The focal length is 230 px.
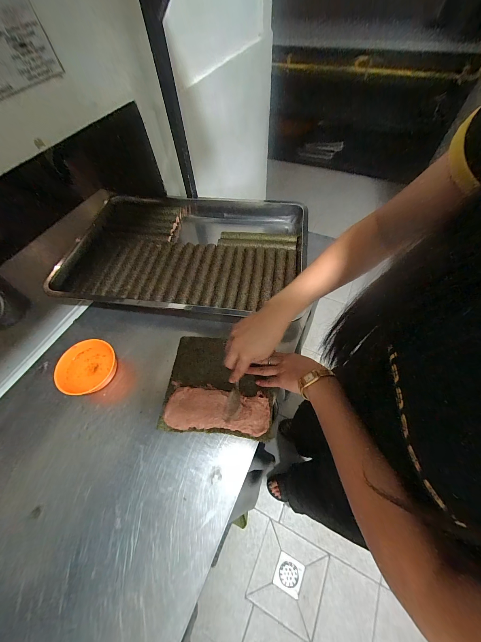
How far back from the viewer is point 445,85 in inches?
61.97

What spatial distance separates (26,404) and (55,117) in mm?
527

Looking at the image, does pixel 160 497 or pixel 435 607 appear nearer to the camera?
pixel 435 607

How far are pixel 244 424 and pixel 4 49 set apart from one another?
67.2 centimetres

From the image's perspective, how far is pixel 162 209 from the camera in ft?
2.278

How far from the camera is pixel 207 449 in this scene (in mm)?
395

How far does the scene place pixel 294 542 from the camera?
936 mm

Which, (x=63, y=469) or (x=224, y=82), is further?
(x=224, y=82)

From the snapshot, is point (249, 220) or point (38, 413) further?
point (249, 220)

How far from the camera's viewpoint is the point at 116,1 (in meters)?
0.485

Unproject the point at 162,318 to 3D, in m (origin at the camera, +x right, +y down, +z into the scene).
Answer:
(-0.177, -0.005, 0.535)

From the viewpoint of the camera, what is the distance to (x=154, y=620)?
0.966 feet

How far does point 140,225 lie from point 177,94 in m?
0.369

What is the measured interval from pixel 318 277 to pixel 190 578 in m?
0.453

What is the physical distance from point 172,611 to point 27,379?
462 millimetres

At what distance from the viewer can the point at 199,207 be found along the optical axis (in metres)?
0.702

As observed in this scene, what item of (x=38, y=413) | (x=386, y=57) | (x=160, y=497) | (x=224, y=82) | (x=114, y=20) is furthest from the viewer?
(x=386, y=57)

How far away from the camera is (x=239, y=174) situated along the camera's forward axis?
1438mm

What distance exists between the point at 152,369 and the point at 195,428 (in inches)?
5.76

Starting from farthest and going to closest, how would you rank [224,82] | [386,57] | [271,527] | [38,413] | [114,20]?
[386,57]
[271,527]
[224,82]
[114,20]
[38,413]

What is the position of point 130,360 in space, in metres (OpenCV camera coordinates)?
(-0.226, 0.081, 0.484)

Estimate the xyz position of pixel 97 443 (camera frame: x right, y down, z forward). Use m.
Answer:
(-0.247, 0.211, 0.407)

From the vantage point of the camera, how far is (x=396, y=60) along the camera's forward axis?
5.276 ft
